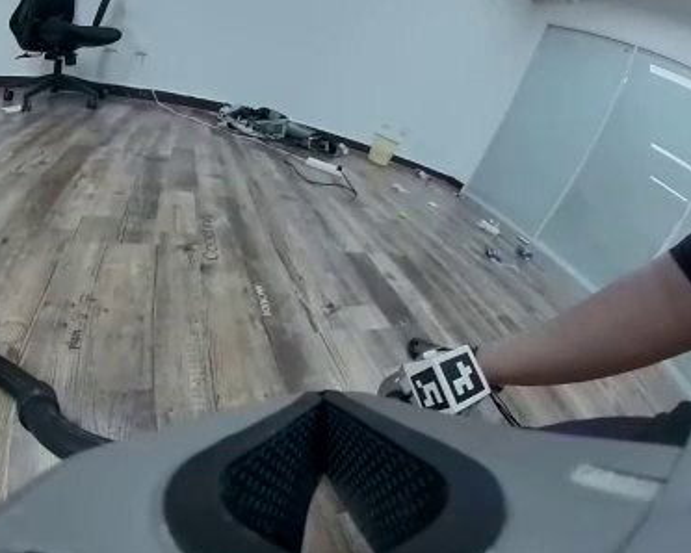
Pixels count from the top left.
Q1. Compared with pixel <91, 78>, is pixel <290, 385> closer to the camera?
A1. yes

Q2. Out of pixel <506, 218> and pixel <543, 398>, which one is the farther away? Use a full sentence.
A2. Comparing how far pixel <506, 218> and pixel <543, 398> are from the camera, the farther is pixel <506, 218>.

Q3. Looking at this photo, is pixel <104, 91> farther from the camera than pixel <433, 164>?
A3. no

